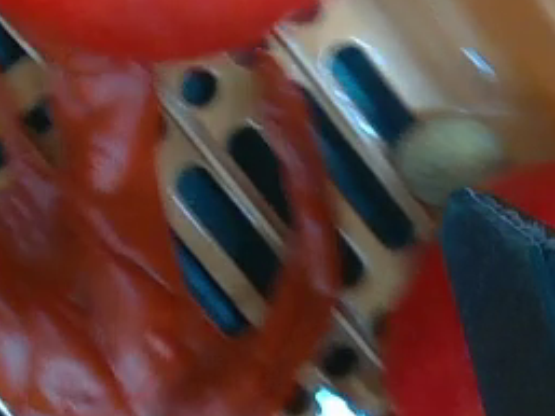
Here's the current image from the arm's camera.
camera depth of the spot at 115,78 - 6.3 in
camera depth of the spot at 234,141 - 7.8 in
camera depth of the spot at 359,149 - 8.0 in
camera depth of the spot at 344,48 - 7.8 in
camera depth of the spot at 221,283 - 8.1 in
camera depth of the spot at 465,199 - 5.9 in
